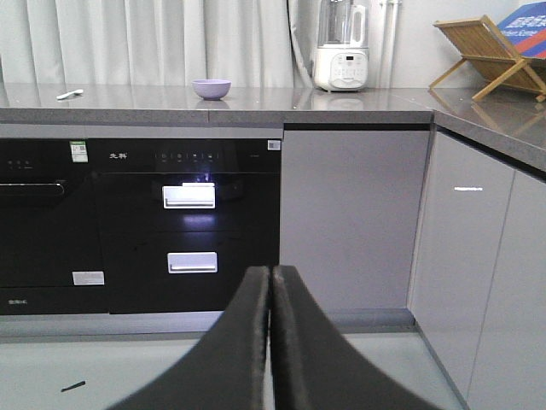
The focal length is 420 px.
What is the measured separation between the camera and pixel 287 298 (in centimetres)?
9.6

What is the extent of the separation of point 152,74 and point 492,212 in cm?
143.6

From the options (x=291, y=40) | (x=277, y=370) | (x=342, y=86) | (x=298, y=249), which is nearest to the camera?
(x=277, y=370)

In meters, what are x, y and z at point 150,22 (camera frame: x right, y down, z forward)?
(-0.506, -0.703, 1.768)

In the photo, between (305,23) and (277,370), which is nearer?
(277,370)

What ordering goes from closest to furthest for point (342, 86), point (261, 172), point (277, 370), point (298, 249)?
point (277, 370) → point (261, 172) → point (298, 249) → point (342, 86)

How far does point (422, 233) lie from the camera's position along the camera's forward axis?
1411mm

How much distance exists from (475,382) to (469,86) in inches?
51.24

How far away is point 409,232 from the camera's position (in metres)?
1.436

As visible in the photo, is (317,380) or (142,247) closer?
(317,380)

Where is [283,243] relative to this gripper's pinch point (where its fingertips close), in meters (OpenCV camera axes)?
(0.037, 0.142, 1.307)

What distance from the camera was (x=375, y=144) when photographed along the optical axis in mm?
1319

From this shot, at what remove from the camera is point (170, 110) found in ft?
4.069

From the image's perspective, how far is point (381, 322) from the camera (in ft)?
5.162

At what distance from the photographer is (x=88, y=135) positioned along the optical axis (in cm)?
126.4

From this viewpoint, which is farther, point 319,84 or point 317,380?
point 319,84

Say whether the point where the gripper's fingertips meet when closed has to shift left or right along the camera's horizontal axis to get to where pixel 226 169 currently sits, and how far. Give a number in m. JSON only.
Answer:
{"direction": "left", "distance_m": 0.145}

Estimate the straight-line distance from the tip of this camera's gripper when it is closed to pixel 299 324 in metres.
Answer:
0.036

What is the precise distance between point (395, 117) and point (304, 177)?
0.330 m

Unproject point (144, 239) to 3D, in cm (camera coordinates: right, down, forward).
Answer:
(-42.0, 15.6, 139.5)

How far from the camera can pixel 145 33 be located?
69.70 inches

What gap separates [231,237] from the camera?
4.628 ft

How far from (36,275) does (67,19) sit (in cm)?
102.6

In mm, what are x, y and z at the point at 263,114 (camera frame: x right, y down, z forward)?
(-28, -233, 1261)

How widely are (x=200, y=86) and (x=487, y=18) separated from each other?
3.110ft

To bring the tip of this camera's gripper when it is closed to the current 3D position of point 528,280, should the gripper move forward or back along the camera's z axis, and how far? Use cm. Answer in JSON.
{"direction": "forward", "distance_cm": 74.2}

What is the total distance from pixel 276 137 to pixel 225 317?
1.227 metres
